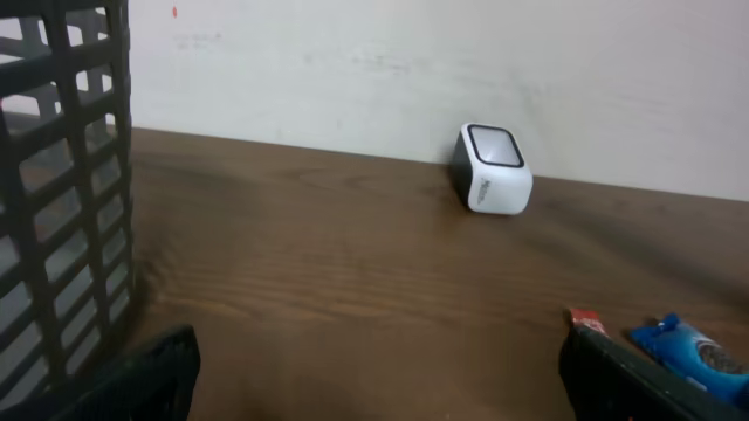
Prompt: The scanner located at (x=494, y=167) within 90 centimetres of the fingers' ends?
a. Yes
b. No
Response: a

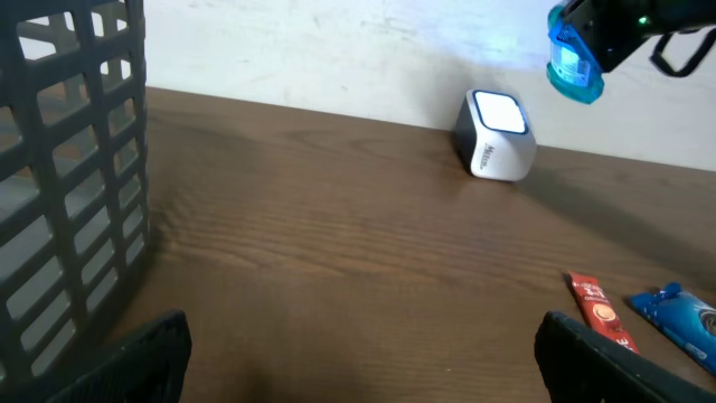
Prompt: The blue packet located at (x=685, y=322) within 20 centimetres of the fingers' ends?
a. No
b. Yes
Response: a

